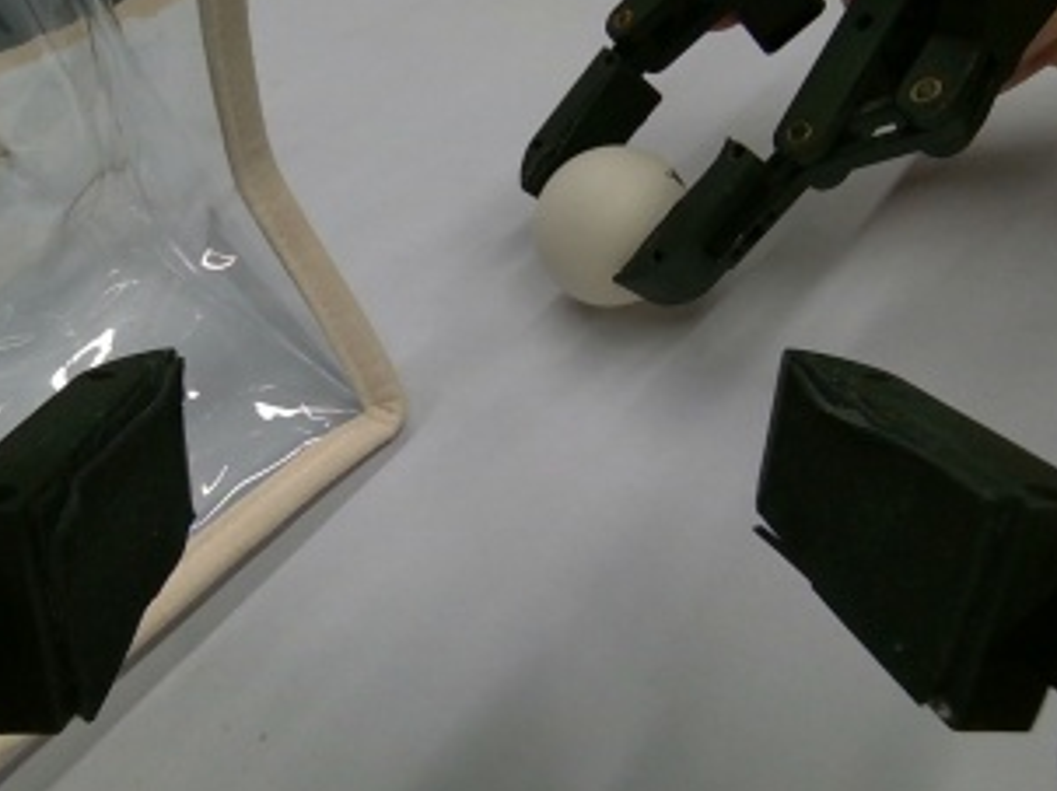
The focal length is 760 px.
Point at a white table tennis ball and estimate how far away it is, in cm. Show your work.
Location: (610, 190)
Opposite edges: (570, 296), (629, 150)
Apparent size = √((629 - 570)² + (296 - 150)²) = 157 px
True size ≈ 3.8 cm
Distance = focal length × true size / apparent size = 760 × 3.8 / 157 = 18.4 cm
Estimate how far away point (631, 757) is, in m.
0.13
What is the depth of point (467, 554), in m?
0.17
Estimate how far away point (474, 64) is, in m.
0.34
